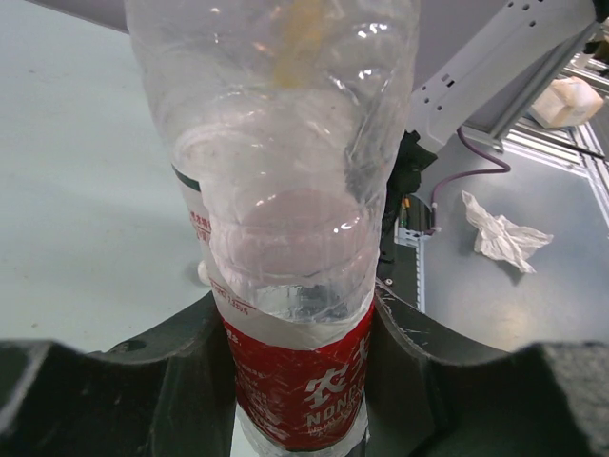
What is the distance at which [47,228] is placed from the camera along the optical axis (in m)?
0.421

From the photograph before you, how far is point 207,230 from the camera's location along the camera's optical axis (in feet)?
0.247

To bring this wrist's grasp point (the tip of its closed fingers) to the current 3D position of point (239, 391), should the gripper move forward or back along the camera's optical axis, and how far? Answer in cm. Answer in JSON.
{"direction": "back", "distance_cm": 4.0}

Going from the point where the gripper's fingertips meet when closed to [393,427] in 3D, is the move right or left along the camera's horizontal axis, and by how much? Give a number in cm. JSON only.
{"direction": "right", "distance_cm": 2.1}

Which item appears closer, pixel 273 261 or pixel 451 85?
pixel 273 261

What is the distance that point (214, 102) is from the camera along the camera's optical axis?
70 millimetres

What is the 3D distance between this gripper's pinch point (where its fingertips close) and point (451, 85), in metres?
0.342

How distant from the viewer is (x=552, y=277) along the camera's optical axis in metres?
0.566

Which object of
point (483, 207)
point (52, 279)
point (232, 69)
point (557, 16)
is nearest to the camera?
point (232, 69)

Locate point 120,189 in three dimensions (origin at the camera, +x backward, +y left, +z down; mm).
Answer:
(-473, 240, -53)

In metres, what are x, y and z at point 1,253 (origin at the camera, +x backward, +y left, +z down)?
(-0.393, 0.327, 0.024)

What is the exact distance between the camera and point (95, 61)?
0.603 m

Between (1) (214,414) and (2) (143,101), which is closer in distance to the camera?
(1) (214,414)

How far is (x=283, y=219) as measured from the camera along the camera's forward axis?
0.236 feet

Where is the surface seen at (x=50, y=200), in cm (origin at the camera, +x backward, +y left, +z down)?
(-44.2, 30.8, -3.7)

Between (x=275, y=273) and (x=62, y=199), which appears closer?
(x=275, y=273)

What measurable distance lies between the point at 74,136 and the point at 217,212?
1.779 feet

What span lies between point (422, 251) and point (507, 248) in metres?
0.141

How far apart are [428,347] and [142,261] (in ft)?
1.354

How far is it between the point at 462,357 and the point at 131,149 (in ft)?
1.781

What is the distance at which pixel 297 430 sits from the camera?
0.104 m

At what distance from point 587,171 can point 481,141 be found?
0.819ft

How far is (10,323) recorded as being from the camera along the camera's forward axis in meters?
0.358

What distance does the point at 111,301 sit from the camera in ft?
1.285

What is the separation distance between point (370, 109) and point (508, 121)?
0.773m

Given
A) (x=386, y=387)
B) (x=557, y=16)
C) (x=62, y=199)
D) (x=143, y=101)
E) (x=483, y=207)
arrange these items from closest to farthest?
(x=386, y=387)
(x=557, y=16)
(x=62, y=199)
(x=143, y=101)
(x=483, y=207)

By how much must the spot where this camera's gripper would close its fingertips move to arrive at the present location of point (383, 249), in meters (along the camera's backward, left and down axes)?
(-0.361, -0.105, 0.008)
